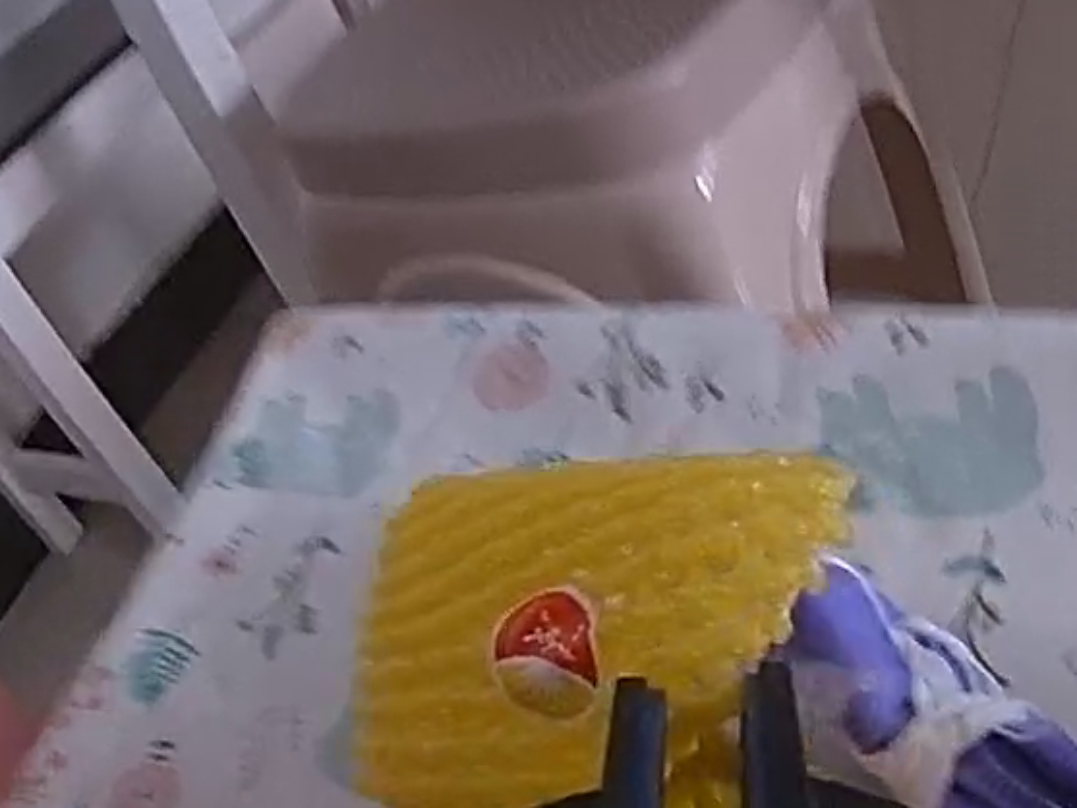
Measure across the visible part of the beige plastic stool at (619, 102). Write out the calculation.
Physical size ≈ 34.3 cm
Opposite edges: (275, 122), (901, 87)
Apparent size = √((901 − 275)² + (122 − 87)²) = 627 px
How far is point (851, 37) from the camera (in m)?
0.613
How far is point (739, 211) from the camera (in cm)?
54.0
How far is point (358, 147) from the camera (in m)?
0.560
